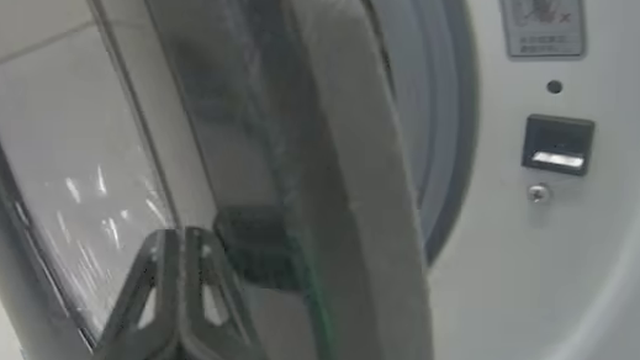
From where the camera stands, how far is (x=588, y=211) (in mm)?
254

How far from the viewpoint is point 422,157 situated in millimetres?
277

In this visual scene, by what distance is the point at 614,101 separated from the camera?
231 millimetres

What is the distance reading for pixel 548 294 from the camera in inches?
11.01

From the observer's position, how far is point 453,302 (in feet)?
1.02

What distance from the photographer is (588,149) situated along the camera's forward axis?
24.5cm

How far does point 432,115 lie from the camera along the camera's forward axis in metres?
0.27

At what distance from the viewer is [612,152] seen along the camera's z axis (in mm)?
239

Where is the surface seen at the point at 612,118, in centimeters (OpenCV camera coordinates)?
(9.8, -2.2, 23.4)

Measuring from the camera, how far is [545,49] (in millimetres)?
235
